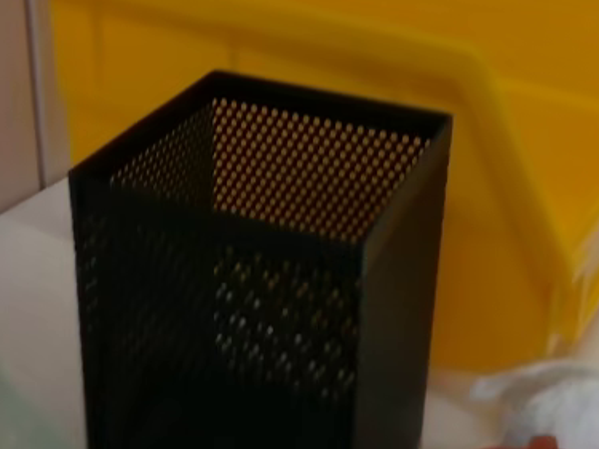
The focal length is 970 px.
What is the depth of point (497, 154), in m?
0.277
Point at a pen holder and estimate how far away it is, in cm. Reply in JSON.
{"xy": [261, 298], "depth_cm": 21.1}
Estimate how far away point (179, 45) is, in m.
0.331
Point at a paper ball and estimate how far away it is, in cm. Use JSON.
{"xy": [588, 424], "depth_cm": 25.0}
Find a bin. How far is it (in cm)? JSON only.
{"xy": [444, 122], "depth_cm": 25.2}
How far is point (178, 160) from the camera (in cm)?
26.5
